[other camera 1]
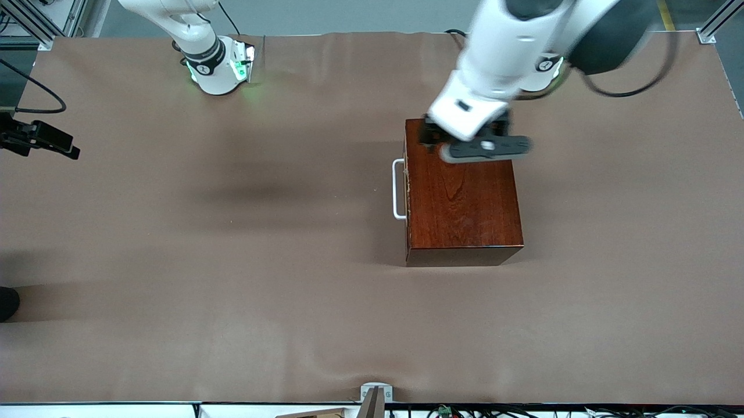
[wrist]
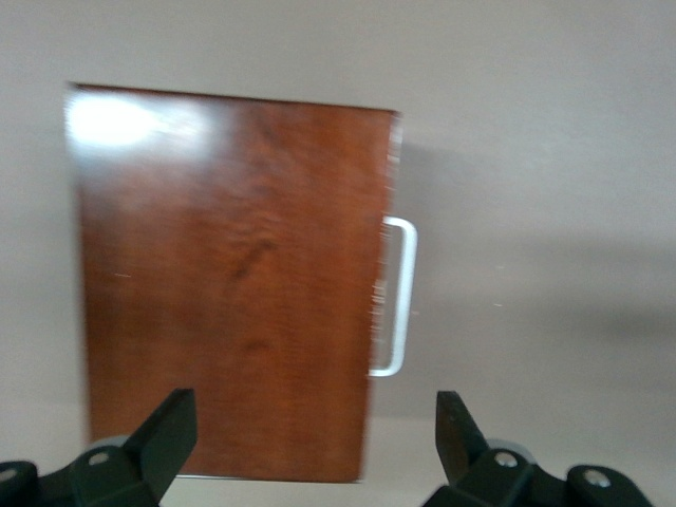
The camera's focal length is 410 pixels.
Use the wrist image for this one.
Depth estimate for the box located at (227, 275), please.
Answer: 345 mm
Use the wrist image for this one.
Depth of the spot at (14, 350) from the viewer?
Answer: 568 mm
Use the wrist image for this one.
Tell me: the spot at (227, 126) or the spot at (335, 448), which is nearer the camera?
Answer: the spot at (227, 126)
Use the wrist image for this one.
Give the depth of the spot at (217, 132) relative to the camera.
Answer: 322 mm
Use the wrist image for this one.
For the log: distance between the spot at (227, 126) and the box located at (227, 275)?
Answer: 121 mm
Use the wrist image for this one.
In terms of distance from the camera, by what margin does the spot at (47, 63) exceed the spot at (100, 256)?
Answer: 163 mm
